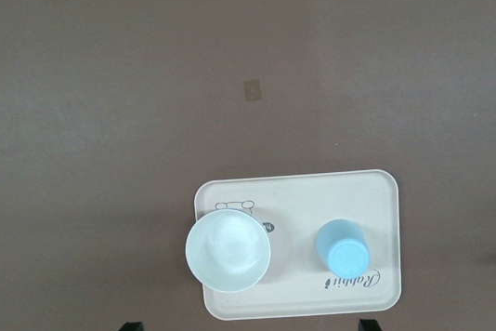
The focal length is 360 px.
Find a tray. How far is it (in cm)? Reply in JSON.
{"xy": [293, 205], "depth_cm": 54.7}
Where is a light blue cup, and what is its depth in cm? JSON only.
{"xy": [340, 243], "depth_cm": 46.5}
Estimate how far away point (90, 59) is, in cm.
53.0
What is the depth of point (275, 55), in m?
0.523
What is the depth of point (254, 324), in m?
0.572
